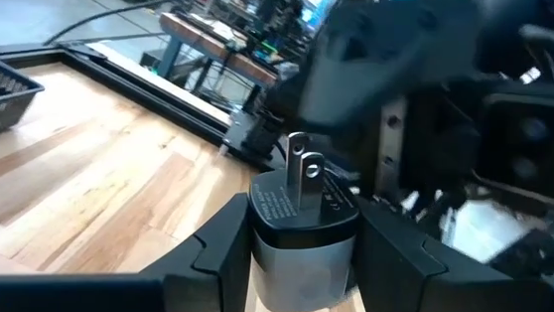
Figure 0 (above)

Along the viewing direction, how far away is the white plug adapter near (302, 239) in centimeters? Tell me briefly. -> About 8.5 cm.
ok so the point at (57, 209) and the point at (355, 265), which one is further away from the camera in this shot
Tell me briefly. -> The point at (57, 209) is deeper.
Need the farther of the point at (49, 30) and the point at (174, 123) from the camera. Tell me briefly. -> I'd go with the point at (49, 30).
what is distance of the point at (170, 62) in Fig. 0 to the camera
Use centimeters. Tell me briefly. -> The camera is 156.0 cm from the point at (170, 62) in Fig. 0.
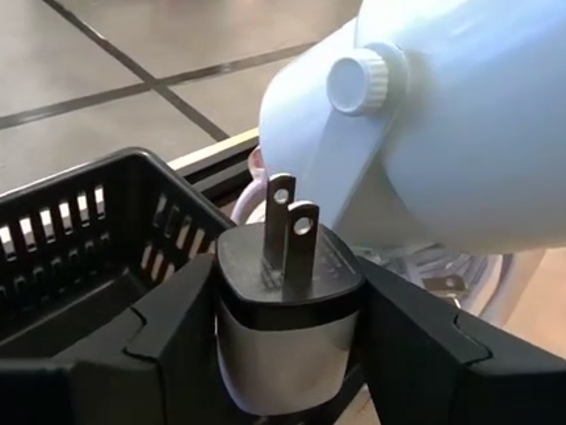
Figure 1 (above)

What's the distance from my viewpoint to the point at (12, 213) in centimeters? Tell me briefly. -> Depth: 13.7 cm.
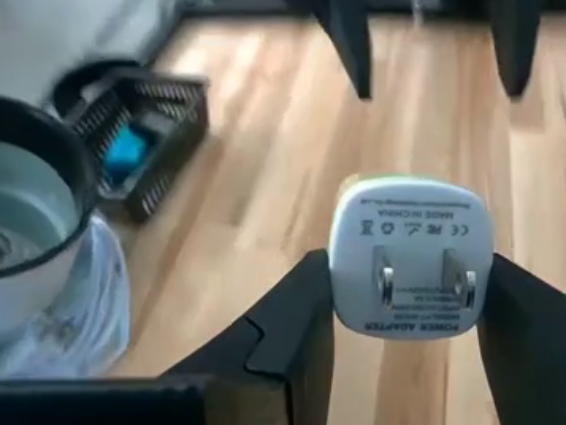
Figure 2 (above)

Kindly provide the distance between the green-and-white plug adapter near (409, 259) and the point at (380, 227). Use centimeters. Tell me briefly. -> Somewhere around 0.9 cm.
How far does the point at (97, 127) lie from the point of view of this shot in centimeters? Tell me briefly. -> Estimated at 53.3 cm.
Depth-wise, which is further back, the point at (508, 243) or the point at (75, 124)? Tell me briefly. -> The point at (75, 124) is more distant.
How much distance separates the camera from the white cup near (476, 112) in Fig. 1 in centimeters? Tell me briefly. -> The white cup near (476, 112) in Fig. 1 sits about 11.1 cm away.
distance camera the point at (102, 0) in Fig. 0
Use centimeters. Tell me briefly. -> Roughly 415.3 cm.
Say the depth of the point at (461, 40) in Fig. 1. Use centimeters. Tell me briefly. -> About 10.9 cm from the camera.
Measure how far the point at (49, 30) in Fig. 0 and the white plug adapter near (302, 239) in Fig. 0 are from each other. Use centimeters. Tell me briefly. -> Approximately 339.4 cm.
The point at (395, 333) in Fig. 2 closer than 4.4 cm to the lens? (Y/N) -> N.
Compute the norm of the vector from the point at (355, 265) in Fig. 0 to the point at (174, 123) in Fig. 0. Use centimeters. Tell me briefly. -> The distance is about 53.3 cm.
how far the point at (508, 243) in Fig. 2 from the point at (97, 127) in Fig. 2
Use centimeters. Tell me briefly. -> Estimated: 40.0 cm.
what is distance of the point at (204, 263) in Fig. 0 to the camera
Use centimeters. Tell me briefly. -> That's 6.2 cm.
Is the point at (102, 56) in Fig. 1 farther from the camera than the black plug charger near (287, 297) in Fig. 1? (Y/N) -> Y.
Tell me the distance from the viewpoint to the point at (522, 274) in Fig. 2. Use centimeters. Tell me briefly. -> It's 8.8 cm away.
